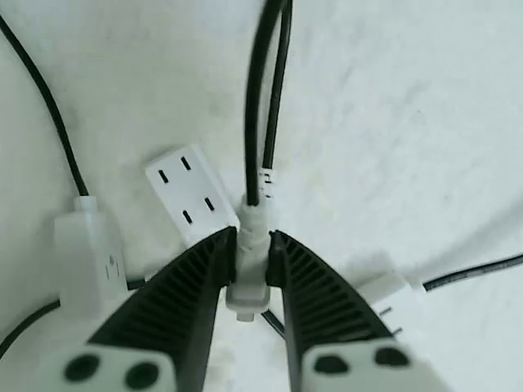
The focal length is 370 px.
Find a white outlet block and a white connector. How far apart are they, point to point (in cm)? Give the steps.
White outlet block: at (186, 195), depth: about 19.6 cm
White connector: at (391, 298), depth: about 18.8 cm
Gap across the image: about 11.7 cm
Depth gap = 19.6 - 18.8 = 0.8 cm
Distance = sqrt(gap across the image^2 + depth gap^2) = sqrt(11.7^2 + 0.8^2) = 11.7 cm
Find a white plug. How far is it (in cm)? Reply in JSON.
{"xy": [247, 287], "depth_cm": 12.3}
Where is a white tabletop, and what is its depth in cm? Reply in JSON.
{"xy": [409, 122], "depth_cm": 20.0}
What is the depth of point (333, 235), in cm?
20.1
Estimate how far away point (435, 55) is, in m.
0.198
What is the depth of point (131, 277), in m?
0.198
